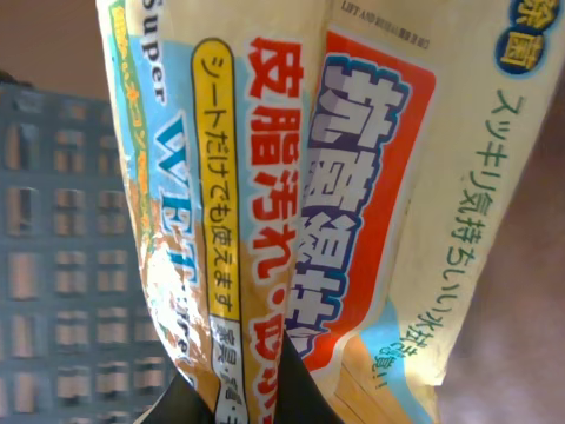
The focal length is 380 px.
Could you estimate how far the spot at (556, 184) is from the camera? approx. 159 mm
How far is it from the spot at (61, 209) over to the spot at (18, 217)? approx. 22 mm
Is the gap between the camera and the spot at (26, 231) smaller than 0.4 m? yes
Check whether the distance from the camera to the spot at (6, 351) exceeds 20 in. no
